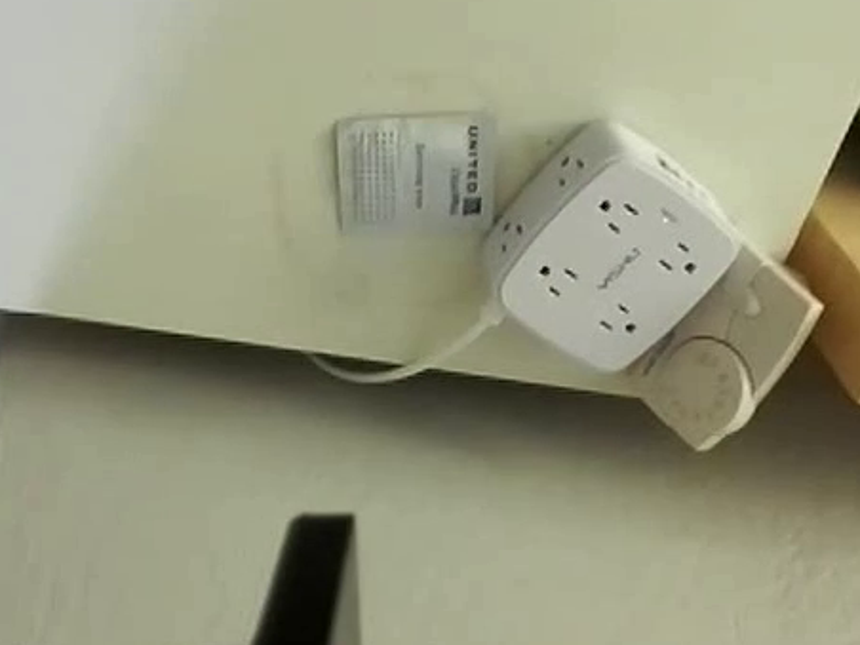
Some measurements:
**Measured side to side, is the little card at (402, 170) larger than 0.1 metres?**
No.

**how far away is the little card at (402, 170) from the white power cube at (605, 261)**
Looks like 0.114 metres.

**What's the camera's distance to the white power cube at (605, 261)?**
It's roughly 0.714 metres from the lens.

